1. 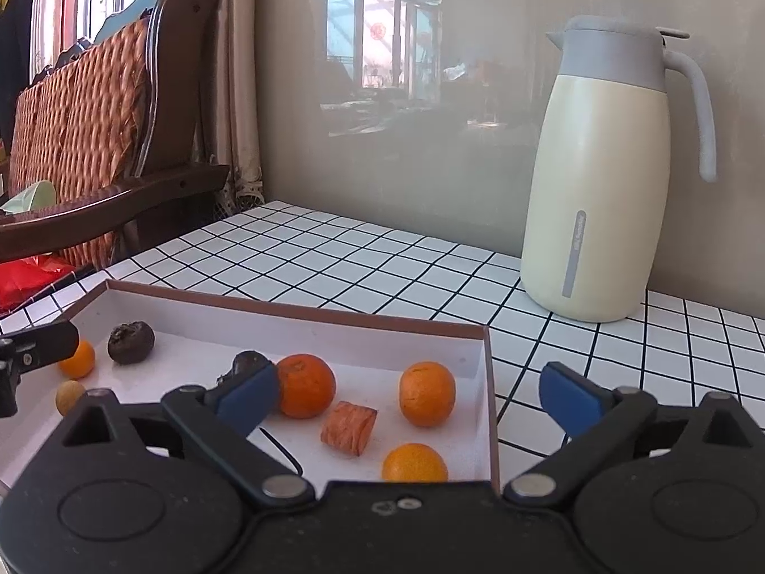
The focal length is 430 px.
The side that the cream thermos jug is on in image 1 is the right.
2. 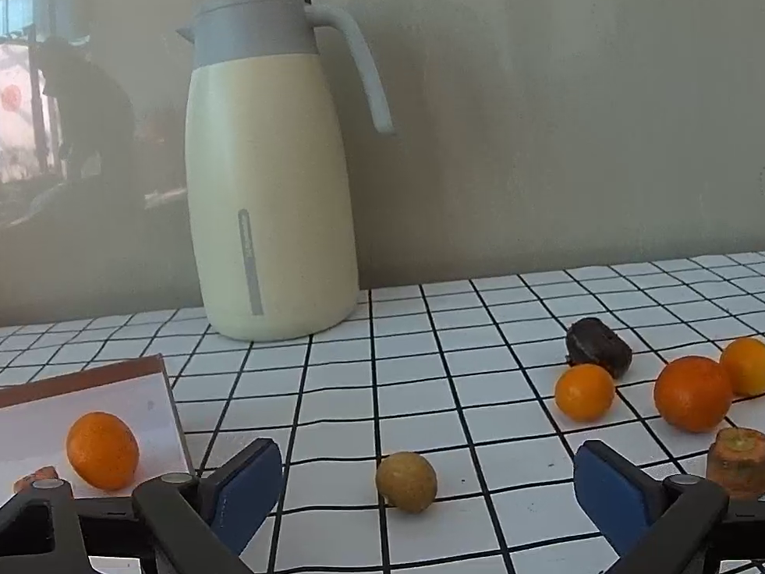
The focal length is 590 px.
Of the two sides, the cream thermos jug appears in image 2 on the left.
